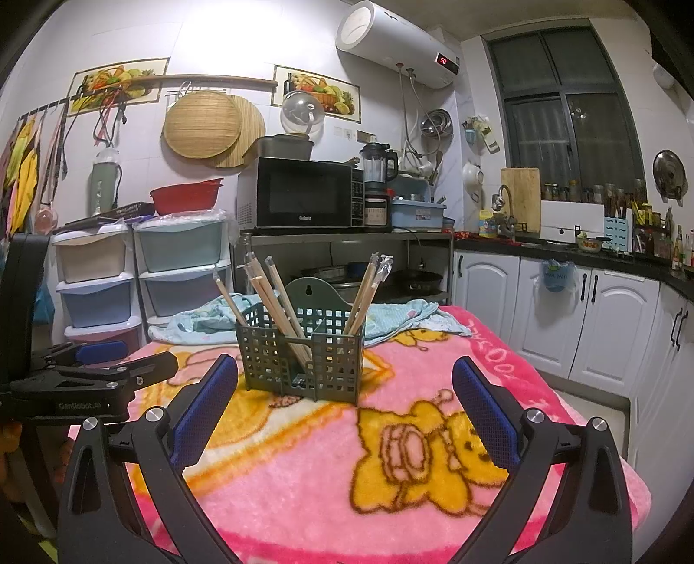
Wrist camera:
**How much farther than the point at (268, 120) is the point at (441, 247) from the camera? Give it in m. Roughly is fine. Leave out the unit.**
0.4

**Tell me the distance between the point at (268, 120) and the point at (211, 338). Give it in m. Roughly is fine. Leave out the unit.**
1.1

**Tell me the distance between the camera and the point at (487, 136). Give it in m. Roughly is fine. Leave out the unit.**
1.6

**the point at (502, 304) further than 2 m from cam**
Nope.

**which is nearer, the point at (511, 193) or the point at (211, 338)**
point at (211, 338)

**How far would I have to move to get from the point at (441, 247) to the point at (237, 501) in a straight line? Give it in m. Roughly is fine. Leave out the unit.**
1.6

